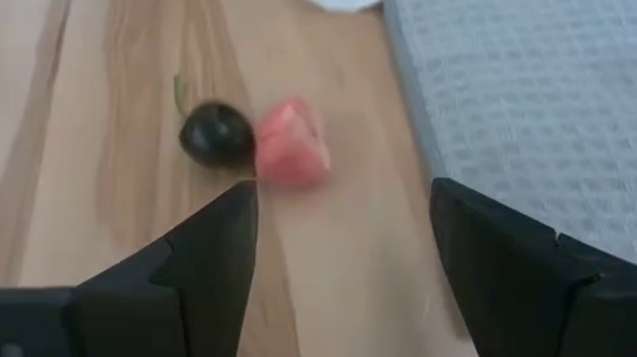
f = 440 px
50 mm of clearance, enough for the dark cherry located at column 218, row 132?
yep
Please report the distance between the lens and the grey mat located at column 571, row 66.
161 mm
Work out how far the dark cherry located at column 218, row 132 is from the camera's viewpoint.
148 mm
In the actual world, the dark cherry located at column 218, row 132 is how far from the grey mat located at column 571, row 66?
131 mm
